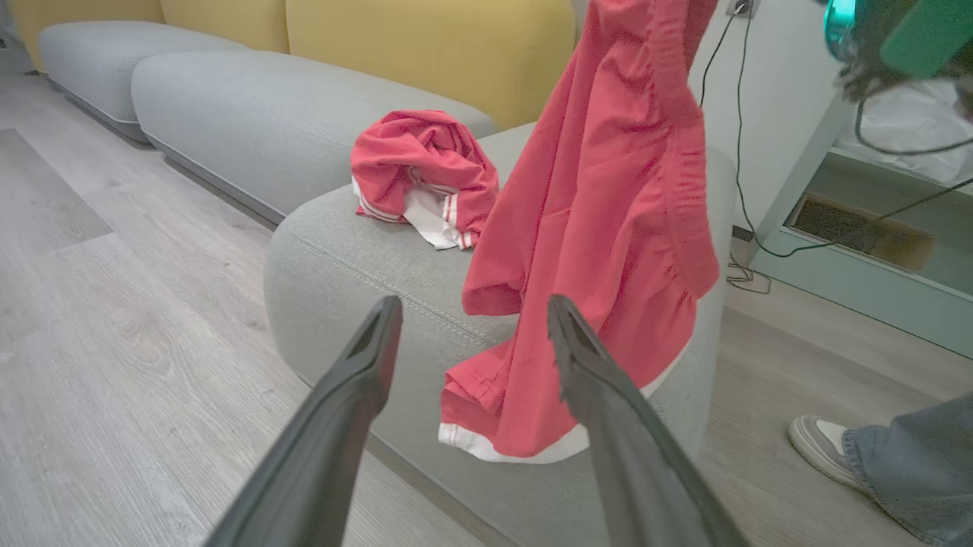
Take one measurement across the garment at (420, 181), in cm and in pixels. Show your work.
Physical size ≈ 13.6 cm
Opposite edges: (402, 222), (450, 116)
Size in the image = sqrt((450 - 402)^2 + (222 - 116)^2) = 116 px
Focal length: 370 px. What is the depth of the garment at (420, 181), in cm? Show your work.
Depth = focal length * physical size / size in the image = 370 * 13.6 / 116 = 43.4 cm
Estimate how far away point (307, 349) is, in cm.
49.8
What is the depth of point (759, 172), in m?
1.257
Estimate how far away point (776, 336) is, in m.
1.000
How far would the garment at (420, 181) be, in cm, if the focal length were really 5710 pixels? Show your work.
Depth = focal length * physical size / size in the image = 5710 * 13.6 / 116 = 669.4 cm
